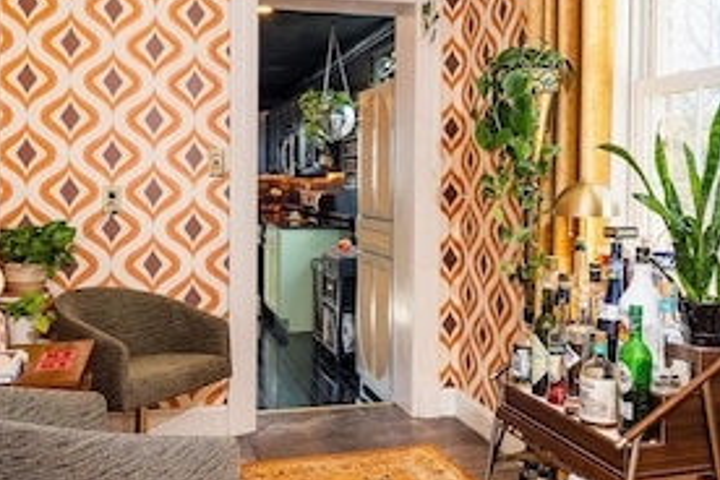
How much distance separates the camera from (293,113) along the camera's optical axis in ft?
34.8

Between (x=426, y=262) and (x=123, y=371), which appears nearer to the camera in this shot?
(x=123, y=371)

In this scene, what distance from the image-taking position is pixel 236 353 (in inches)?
155

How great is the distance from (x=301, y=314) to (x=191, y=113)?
3488 mm

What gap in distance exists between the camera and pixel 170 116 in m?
3.83

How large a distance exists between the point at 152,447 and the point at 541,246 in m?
1.81

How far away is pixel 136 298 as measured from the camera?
11.9ft

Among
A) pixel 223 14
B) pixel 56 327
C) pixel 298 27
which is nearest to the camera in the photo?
pixel 56 327

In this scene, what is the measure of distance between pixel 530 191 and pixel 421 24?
142cm

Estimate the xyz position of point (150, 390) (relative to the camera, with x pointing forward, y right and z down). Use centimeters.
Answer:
(322, -86, 61)

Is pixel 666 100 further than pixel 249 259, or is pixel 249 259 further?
pixel 249 259

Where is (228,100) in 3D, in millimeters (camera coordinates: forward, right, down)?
(3871, -670, -722)

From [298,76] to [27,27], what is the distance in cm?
623

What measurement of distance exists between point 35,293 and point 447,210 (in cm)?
214

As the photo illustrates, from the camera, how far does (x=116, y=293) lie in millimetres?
3600

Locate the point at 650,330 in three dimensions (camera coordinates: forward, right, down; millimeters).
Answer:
(2207, 838, 253)

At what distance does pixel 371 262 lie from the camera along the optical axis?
4.97 meters

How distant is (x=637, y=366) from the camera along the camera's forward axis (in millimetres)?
2132

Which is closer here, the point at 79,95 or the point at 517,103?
the point at 517,103

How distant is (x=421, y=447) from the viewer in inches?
148

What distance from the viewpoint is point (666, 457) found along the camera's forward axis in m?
2.04

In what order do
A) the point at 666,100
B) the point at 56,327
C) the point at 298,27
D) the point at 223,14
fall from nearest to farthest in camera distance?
the point at 666,100
the point at 56,327
the point at 223,14
the point at 298,27

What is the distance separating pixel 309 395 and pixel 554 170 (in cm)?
263
